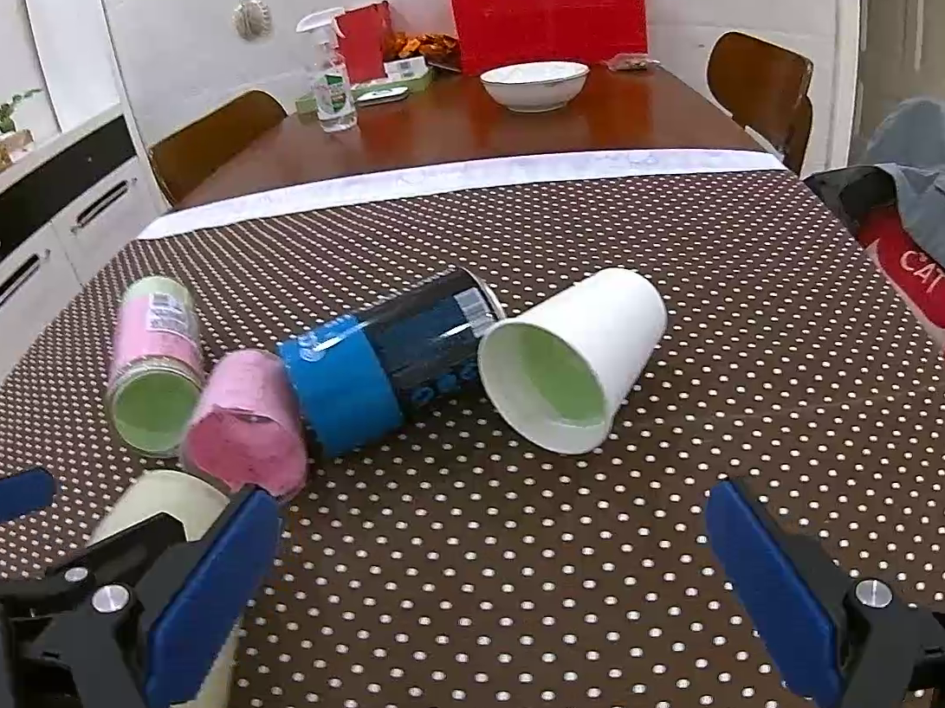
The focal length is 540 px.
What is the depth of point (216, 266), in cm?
49.6
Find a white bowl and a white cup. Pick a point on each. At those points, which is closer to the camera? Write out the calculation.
White bowl: pixel (533, 86), depth ≈ 72.0 cm
White cup: pixel (558, 368), depth ≈ 27.2 cm
Depths: 27.2 < 72.0
Closer: white cup
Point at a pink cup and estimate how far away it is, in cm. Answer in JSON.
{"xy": [245, 427], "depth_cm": 23.6}
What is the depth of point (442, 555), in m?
0.23
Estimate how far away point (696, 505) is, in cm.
22.9
